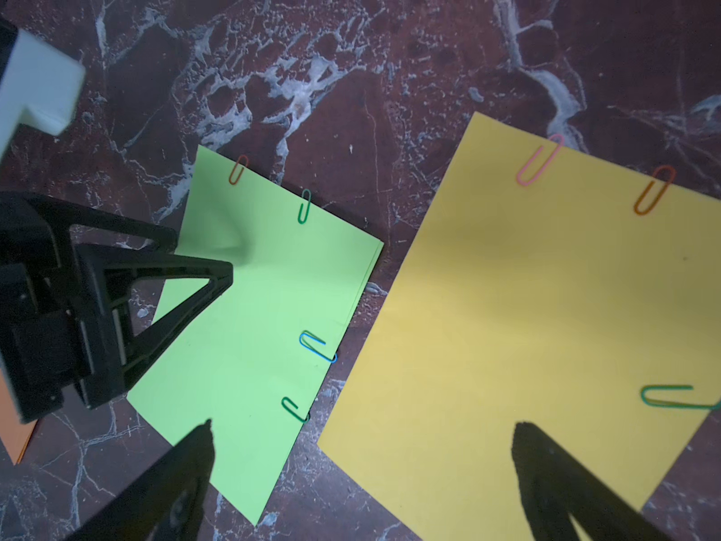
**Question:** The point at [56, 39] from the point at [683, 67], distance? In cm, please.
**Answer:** 48.0

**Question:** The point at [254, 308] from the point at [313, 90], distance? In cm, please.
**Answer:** 14.4

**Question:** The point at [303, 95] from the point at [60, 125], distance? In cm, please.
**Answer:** 12.6

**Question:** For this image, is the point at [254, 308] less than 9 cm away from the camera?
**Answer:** No

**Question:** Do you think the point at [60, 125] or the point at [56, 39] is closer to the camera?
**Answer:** point at [60, 125]

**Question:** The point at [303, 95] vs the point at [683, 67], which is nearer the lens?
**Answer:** point at [683, 67]

